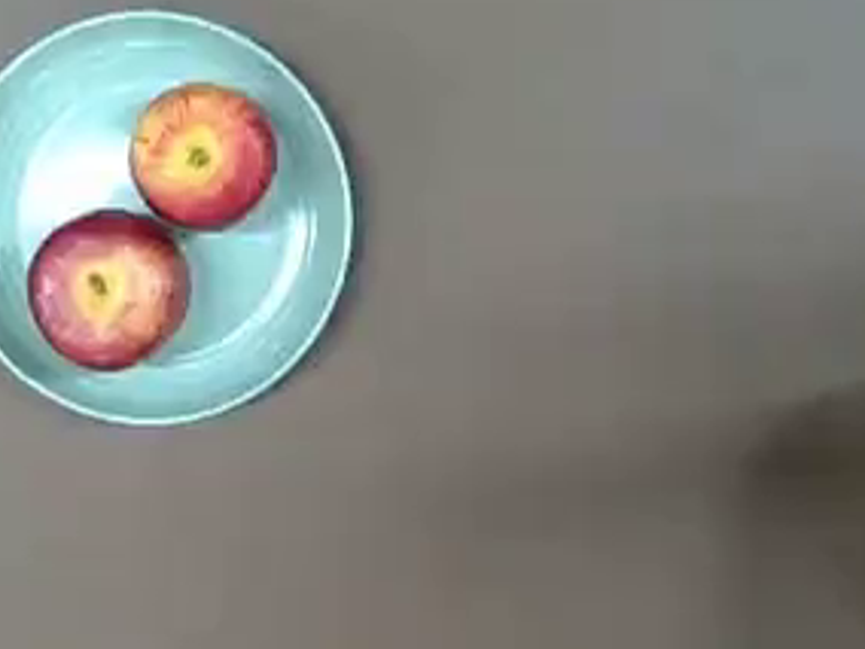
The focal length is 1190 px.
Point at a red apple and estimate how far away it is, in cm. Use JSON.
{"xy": [105, 275], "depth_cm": 53.8}
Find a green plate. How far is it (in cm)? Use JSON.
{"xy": [44, 138], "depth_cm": 58.9}
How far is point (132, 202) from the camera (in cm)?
59.4
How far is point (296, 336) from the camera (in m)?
0.59
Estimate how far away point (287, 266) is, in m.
0.60
